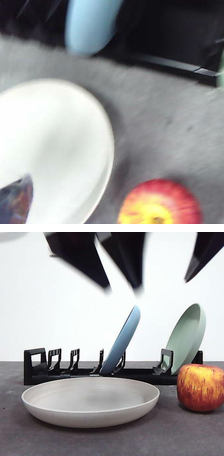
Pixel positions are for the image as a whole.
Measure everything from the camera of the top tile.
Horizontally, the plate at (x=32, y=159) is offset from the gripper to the left.
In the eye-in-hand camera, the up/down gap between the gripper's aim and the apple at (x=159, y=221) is 85 mm down.
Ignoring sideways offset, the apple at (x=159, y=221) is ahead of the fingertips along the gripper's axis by 80 mm.
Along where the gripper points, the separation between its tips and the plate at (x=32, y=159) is 199 mm.
